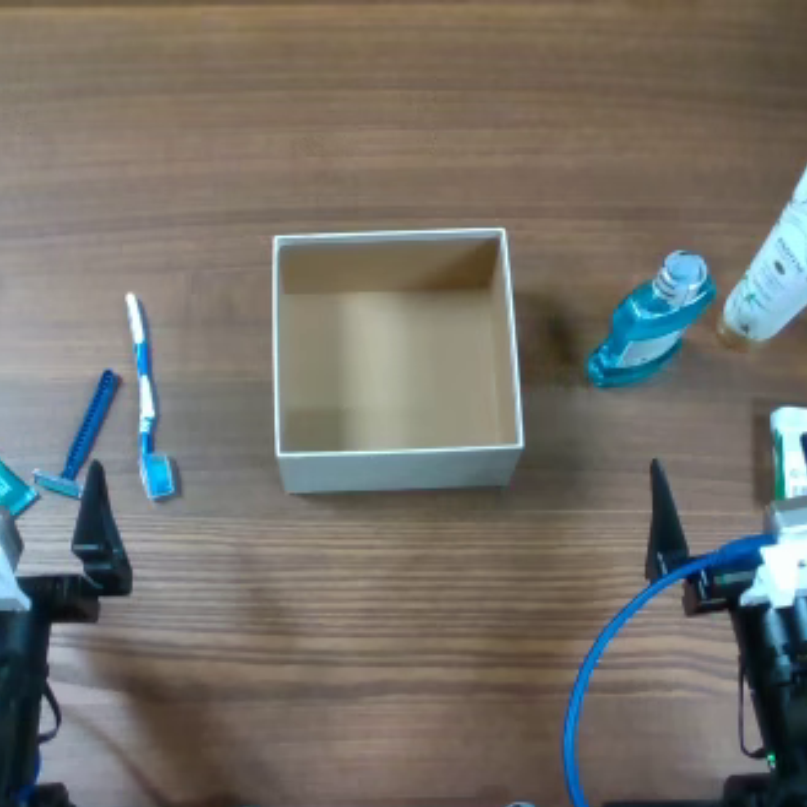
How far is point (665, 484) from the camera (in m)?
0.725
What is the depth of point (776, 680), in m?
0.680
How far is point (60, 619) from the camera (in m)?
0.731
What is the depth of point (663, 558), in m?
0.691
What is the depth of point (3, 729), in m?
0.620
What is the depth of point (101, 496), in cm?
74.5
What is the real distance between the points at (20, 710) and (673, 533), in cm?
41.3
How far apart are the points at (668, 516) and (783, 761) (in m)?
0.159
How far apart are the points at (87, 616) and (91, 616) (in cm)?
0.3
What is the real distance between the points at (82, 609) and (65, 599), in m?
0.023
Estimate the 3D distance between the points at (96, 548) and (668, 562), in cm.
35.2
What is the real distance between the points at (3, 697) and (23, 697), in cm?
4.4
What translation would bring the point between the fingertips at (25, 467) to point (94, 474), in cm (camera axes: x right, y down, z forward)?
5.1, 0.4, -1.9
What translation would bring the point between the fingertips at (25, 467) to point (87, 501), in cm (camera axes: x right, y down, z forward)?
5.0, 2.1, -3.6
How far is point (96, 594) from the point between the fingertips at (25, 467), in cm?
9.9
